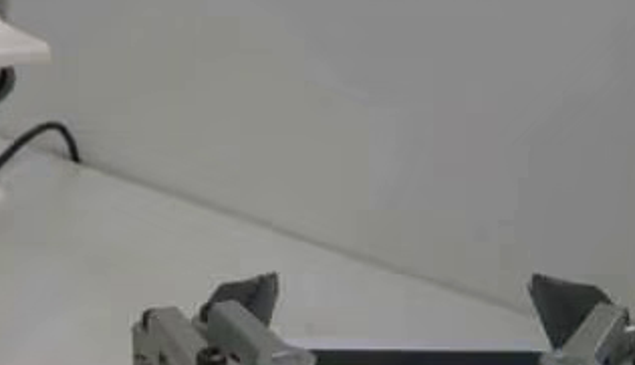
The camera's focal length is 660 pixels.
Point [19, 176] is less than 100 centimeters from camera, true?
yes
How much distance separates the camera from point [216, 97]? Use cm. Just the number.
57.0
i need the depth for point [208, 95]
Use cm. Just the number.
57.2
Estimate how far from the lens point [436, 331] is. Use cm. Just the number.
48.8
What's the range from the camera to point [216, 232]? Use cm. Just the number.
55.8
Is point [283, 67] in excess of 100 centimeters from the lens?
no
